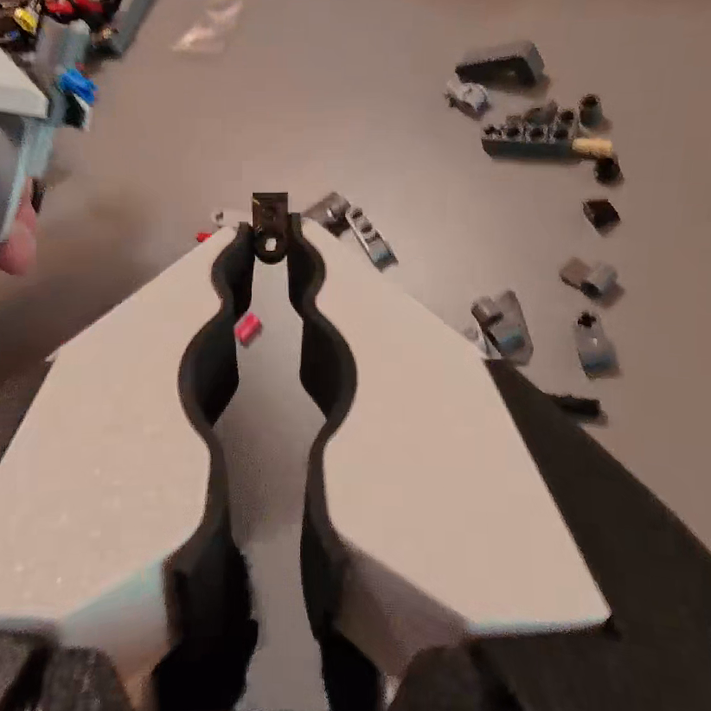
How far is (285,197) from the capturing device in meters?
0.144

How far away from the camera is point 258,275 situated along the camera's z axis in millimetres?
261

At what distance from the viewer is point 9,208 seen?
20.4 cm

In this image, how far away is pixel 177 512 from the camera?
7.3 centimetres

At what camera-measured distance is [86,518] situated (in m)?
0.071

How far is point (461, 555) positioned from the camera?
7.3cm

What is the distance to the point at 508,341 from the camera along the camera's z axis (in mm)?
215

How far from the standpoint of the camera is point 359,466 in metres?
0.081
